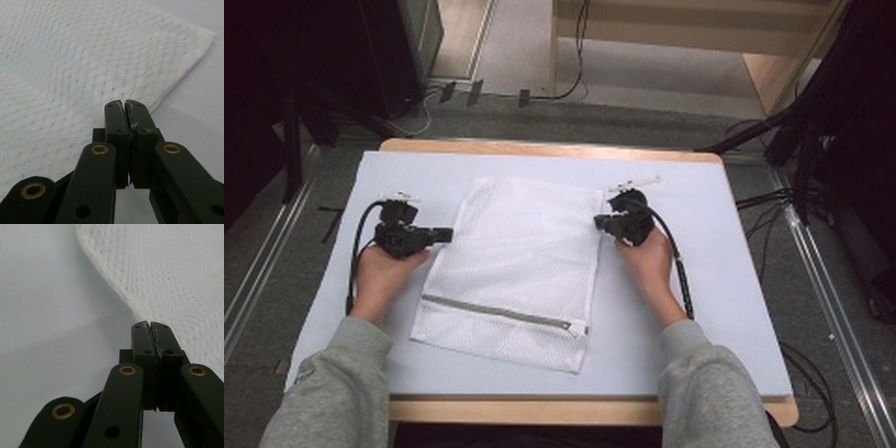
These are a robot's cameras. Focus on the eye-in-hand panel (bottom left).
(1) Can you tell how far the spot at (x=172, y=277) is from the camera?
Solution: Around 18.4 cm.
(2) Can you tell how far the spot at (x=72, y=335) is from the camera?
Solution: Around 13.5 cm.
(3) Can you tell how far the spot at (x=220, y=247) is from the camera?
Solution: Around 22.2 cm.
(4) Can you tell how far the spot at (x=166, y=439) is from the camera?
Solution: Around 12.2 cm.
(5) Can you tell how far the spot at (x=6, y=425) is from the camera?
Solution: Around 10.7 cm.
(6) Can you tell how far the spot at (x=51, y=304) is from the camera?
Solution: Around 14.1 cm.
